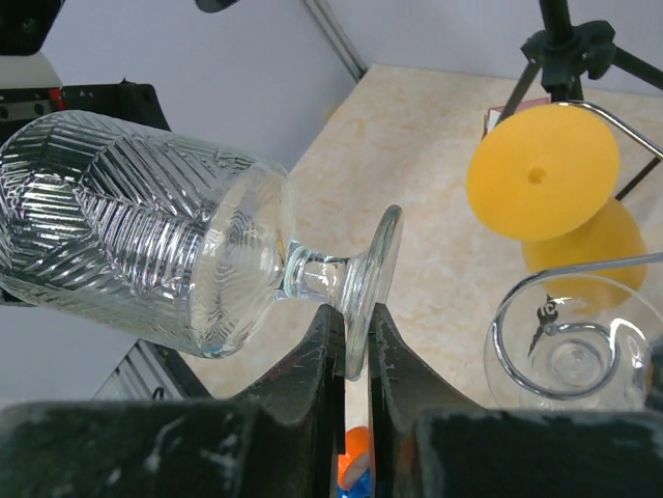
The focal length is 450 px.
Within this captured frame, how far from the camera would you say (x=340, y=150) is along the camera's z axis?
87.2cm

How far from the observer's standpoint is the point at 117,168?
131 mm

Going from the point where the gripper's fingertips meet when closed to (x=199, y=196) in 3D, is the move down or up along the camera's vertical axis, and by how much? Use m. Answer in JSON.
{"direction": "up", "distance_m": 0.036}

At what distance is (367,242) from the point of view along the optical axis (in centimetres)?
71.8

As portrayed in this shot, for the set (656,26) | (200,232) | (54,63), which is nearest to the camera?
(200,232)

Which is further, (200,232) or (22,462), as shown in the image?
(200,232)

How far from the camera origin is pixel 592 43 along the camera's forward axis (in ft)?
1.055

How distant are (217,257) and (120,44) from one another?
0.748 meters

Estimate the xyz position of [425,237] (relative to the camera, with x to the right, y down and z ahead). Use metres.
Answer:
(0.140, -0.018, 0.658)

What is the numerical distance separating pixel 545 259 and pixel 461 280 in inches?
12.77

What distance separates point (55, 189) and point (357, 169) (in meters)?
0.709

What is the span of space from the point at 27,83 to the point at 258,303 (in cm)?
21.2

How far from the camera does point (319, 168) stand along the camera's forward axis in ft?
2.889

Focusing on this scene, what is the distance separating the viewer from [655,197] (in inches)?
19.62

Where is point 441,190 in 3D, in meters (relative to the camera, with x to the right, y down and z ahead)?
(0.172, -0.091, 0.684)

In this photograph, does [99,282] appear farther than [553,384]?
No

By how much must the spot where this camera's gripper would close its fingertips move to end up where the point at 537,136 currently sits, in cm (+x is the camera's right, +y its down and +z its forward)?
(9.9, -8.0, 7.7)

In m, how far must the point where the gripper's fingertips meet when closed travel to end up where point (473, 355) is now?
0.430

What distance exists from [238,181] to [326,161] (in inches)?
30.06

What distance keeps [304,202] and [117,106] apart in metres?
0.569

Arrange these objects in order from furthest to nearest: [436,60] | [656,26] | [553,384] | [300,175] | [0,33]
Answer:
[300,175] → [436,60] → [656,26] → [0,33] → [553,384]

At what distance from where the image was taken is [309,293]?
13.7 centimetres

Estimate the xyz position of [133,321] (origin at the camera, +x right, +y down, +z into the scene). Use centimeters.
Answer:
(-5.6, 2.0, 13.1)

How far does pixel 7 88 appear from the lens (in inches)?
9.59

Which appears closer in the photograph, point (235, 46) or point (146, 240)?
point (146, 240)

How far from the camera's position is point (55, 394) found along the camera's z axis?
861 millimetres

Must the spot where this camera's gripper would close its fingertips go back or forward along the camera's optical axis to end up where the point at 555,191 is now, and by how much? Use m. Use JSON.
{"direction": "forward", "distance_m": 0.064}
